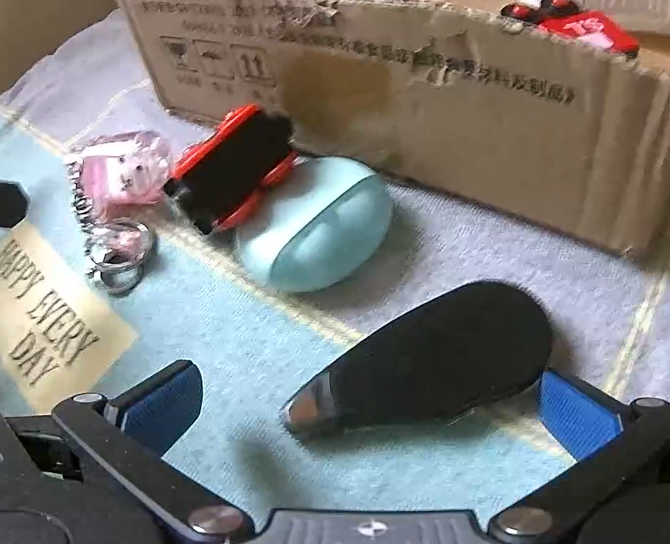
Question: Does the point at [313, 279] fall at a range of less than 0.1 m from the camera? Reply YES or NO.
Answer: NO

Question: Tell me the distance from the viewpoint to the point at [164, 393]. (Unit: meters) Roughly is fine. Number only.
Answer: 0.11

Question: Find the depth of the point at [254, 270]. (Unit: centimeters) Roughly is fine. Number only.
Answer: 18

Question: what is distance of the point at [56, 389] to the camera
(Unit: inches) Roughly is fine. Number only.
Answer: 7

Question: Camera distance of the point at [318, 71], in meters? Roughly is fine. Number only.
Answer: 0.18

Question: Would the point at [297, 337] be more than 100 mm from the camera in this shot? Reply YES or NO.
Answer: YES

